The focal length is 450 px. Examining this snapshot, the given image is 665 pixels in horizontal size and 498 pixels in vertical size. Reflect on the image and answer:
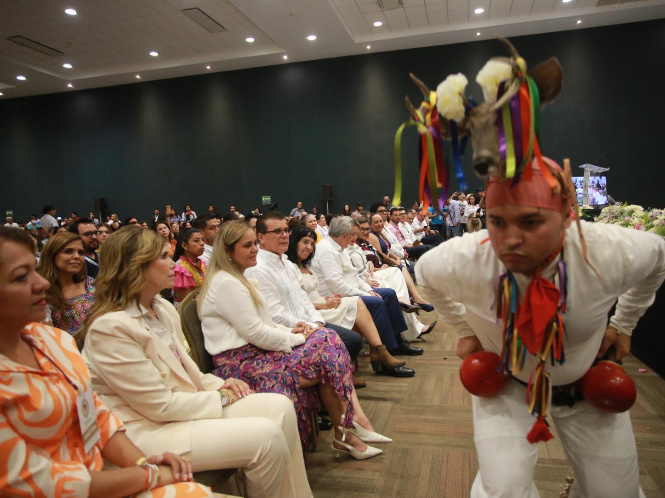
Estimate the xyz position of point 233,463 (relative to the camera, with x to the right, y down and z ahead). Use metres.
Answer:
(-0.34, 0.74, 1.55)

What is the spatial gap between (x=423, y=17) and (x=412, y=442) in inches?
415

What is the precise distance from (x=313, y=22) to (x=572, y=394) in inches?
422

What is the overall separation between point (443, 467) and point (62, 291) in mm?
2335

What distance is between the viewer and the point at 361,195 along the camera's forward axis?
42.5ft

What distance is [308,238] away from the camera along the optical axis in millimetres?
3455

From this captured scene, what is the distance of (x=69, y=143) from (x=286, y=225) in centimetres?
1537

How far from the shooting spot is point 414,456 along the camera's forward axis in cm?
238

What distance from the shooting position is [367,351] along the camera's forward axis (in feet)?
13.8

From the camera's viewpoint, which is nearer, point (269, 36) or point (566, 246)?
point (566, 246)

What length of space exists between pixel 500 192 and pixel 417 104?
41.6 ft

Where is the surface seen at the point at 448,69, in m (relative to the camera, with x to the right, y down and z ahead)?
(3.11, -4.82, 11.88)

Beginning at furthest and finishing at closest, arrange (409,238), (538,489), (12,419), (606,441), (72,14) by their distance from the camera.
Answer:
(72,14) > (409,238) > (538,489) > (606,441) > (12,419)

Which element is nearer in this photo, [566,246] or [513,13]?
[566,246]

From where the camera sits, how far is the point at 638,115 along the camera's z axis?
36.2 ft

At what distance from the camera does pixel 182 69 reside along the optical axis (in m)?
13.3

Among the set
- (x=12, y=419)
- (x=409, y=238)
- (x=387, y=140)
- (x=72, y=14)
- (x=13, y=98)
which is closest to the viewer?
(x=12, y=419)

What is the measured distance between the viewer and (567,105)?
11339 mm

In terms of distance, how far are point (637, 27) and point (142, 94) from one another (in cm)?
1409

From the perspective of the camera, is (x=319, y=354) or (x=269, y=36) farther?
(x=269, y=36)

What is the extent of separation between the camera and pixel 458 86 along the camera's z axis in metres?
1.08

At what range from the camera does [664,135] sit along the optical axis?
11.0 metres

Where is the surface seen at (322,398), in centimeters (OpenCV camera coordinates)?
(-5, 80, 239)
